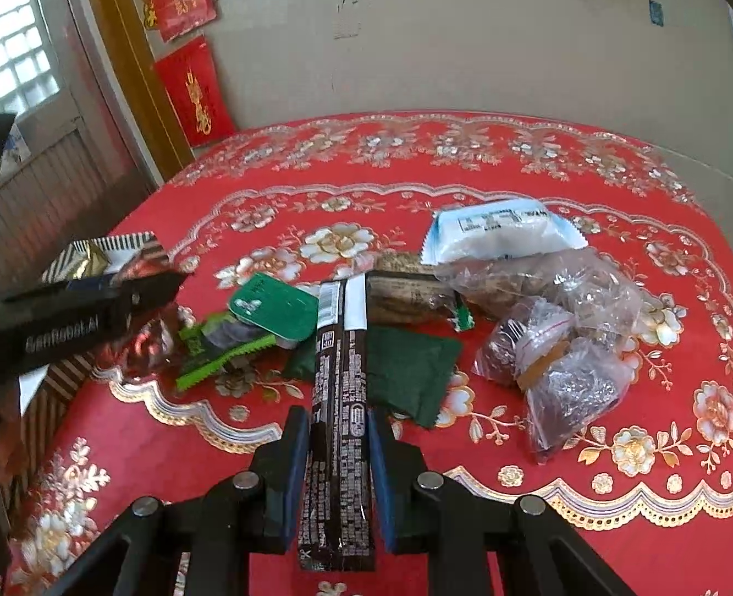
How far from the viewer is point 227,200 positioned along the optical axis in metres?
0.378

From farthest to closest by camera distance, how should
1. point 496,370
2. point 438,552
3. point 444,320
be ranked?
point 444,320 → point 496,370 → point 438,552

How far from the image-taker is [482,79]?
1.511 feet

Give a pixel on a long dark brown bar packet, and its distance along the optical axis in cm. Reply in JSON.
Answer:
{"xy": [341, 373], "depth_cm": 12.9}

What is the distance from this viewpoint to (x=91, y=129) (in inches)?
18.75

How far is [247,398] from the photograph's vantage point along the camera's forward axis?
180 mm

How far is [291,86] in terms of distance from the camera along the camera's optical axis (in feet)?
1.819

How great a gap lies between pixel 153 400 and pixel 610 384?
0.259m

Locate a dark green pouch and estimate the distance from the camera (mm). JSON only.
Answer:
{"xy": [412, 373], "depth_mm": 169}

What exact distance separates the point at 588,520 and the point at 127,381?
0.298 metres

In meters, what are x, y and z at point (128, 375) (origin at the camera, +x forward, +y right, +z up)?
(0.176, -0.153, -0.047)

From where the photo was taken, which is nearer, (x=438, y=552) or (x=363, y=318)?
(x=438, y=552)

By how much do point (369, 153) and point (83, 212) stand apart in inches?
23.52

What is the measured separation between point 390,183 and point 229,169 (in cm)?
27.6

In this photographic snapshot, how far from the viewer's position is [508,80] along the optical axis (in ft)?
1.460

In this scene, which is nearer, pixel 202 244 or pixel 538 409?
pixel 538 409

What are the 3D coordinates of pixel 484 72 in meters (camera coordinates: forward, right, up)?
(0.450, 0.203, 0.378)

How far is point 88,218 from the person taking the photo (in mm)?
525

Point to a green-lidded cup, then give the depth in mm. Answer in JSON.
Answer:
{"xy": [275, 307], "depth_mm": 192}

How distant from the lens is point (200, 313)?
237 mm
